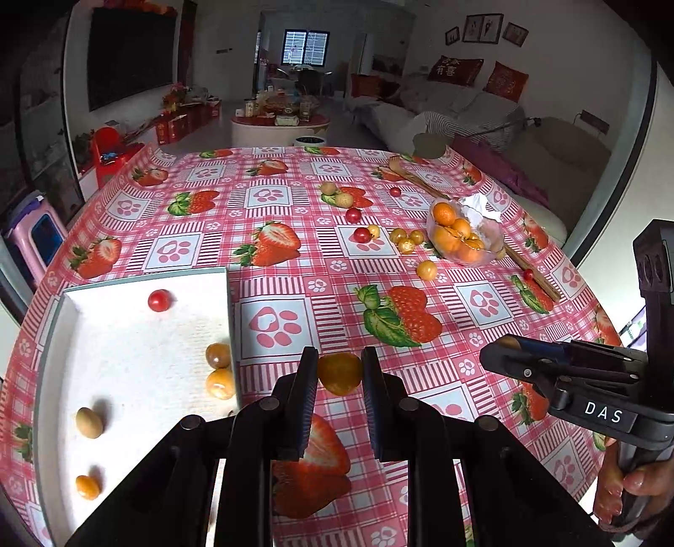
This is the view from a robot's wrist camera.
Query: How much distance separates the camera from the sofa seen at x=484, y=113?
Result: 58.9in
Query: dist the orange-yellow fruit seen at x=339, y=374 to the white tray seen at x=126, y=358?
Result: 7.9in
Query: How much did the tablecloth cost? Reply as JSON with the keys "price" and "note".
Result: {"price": null, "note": "The photo doesn't show what the tablecloth cost."}
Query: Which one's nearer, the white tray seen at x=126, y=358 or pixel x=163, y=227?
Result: the white tray seen at x=126, y=358
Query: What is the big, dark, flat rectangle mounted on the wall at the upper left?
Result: It looks like a television.
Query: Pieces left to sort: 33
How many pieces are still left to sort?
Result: 33 pieces
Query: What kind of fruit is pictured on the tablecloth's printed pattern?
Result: Strawberries
